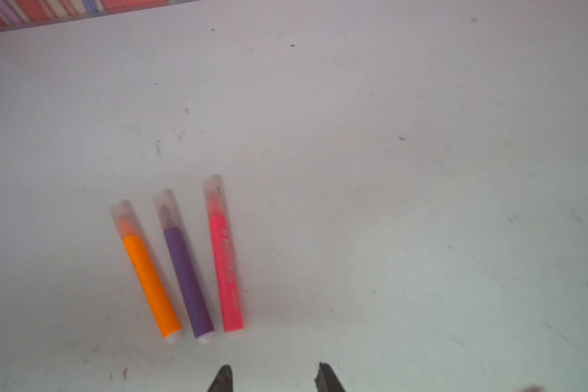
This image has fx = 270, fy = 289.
A hand reaching in from which edge of the photo is less likely to knock the pen cap at (165, 199), left or right?
Answer: right
If the purple pen at (194, 299) slid a bit leftward in the camera's view, would the room between it and the gripper become smaller or larger?
Answer: larger
If the arms must not cross, with one working from the image's left and the other from its right, which object goes to the left arm, the orange pen at (123, 213) or the pink pen at (223, 247)?
Answer: the orange pen
Which word, left or right, makes 'the pink pen at (223, 247) is not to the ___ of the gripper' false from the camera's view?
Answer: left
With pixel rows counted downward from the top edge, which has the larger row number, the purple pen at (194, 299) or the pen cap at (165, 199)?
Answer: the purple pen
